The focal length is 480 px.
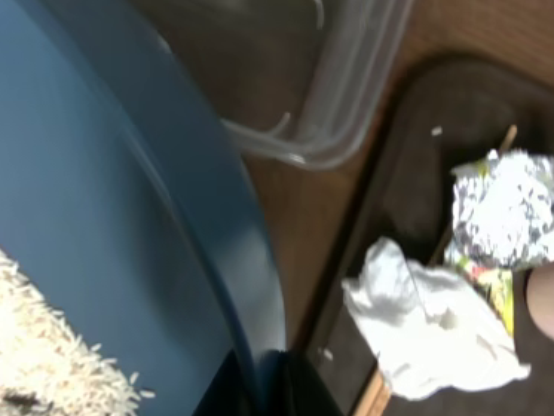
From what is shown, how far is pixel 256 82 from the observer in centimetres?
27.2

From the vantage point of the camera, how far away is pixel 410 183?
0.285 meters

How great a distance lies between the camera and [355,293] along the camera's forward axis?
0.831 feet

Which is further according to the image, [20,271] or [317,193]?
[317,193]

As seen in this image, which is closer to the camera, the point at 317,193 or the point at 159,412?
the point at 159,412

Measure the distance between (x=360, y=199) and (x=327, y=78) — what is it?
73 millimetres

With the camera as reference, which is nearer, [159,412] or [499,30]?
[159,412]

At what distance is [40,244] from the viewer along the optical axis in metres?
0.148

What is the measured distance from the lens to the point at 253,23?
27.2cm

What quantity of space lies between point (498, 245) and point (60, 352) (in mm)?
219

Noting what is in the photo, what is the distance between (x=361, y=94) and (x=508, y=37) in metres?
0.170

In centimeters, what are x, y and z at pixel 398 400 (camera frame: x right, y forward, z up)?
(7.1, 28.4, -11.3)

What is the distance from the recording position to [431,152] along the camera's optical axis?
0.287m

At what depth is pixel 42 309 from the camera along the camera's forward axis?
0.154 m

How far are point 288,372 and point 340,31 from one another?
231 mm

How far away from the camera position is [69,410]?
15.7 cm

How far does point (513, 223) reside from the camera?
255 mm

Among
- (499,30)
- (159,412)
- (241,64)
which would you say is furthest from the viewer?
(499,30)

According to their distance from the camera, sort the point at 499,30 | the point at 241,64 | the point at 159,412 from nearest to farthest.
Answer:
the point at 159,412
the point at 241,64
the point at 499,30

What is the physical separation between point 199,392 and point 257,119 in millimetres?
170

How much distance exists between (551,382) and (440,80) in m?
0.197

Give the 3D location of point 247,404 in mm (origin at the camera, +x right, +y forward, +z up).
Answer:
(-4, 72, -29)

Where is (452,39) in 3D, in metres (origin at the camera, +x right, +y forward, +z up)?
(0.106, 0.291, 0.102)
